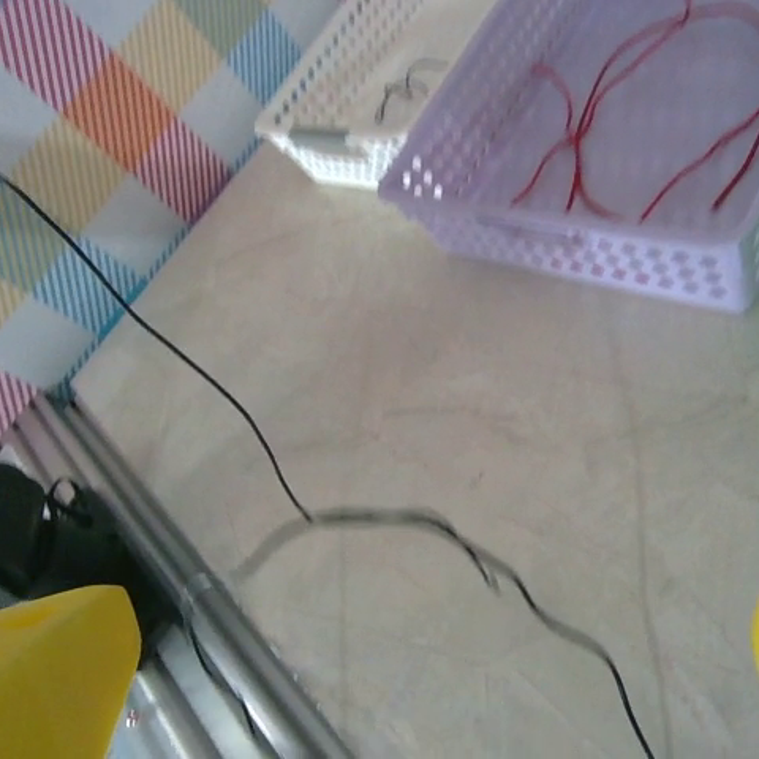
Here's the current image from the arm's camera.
Looking at the gripper, is the lilac basket at column 598, row 261 off to its left or its right? Use a full sentence.
The side of the gripper that the lilac basket at column 598, row 261 is on is the right.
How much more forward travel do the fingers need to be level with the lilac basket at column 598, row 261? Use a full sentence.
Along where the gripper points, the separation between its tips and the lilac basket at column 598, row 261 is 0.300 m.
